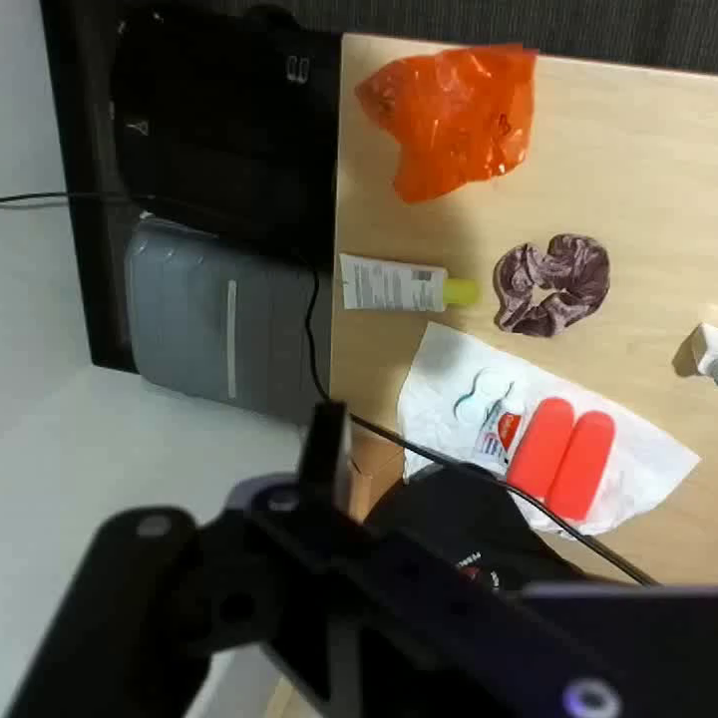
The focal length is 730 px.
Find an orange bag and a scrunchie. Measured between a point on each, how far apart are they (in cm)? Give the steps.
Orange bag: at (462, 120), depth ≈ 56.4 cm
Scrunchie: at (573, 273), depth ≈ 59.7 cm
Gap in the image plane ≈ 14.8 cm
Depth gap = 59.7 - 56.4 = 3.3 cm
Total distance = √(gap in the image plane² + depth gap²) = √(14.8² + 3.3²) = 15.2 cm
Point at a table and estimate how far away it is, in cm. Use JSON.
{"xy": [670, 171], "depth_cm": 57.2}
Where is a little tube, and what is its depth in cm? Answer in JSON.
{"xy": [498, 437], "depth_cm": 70.5}
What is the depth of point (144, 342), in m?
1.431
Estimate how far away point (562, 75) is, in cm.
55.6
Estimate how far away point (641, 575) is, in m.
0.754
